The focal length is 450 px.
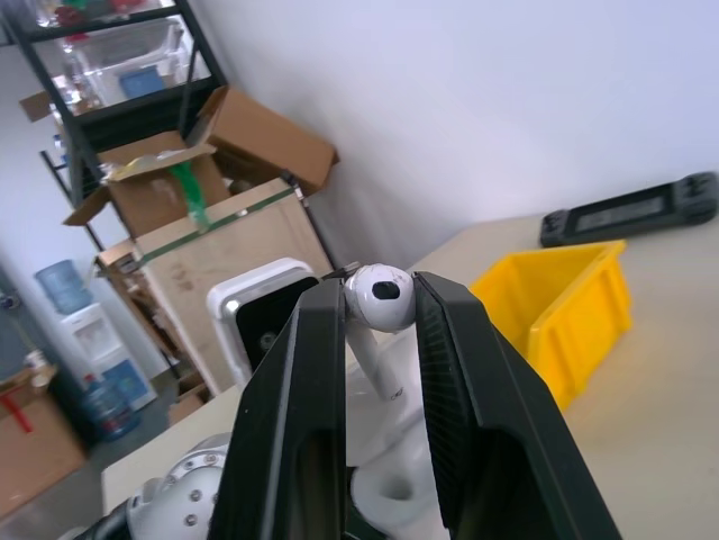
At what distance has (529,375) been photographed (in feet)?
0.216

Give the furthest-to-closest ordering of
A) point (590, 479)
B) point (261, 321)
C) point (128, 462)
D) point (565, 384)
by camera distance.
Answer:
point (128, 462), point (565, 384), point (261, 321), point (590, 479)

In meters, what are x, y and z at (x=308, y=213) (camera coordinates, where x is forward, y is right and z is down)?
(1.213, -0.123, -0.153)

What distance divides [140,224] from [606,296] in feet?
3.213

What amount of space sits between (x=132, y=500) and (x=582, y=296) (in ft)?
1.131

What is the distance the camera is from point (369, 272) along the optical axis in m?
0.103

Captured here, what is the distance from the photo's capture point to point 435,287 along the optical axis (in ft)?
0.295

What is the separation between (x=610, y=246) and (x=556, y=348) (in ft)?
0.429

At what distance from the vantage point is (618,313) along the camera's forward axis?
38.4 centimetres

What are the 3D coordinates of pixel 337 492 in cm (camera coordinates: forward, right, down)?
(6.1, -0.2, 3.1)

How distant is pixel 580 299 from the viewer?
1.151ft

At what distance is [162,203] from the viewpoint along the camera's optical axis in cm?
105.3

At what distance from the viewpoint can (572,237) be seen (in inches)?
24.23

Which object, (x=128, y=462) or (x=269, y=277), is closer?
(x=269, y=277)

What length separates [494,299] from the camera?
457 millimetres

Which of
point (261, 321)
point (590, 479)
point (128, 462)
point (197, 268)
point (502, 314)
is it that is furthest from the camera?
point (197, 268)

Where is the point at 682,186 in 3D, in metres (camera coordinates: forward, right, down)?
(0.568, 0.428, -0.108)

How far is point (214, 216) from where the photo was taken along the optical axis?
107.8cm

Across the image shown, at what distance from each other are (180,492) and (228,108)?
104.4 cm

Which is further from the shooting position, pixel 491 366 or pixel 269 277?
pixel 269 277

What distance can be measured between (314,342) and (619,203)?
2.268 ft

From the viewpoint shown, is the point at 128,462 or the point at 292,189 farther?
the point at 292,189

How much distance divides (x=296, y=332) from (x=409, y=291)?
0.036 meters
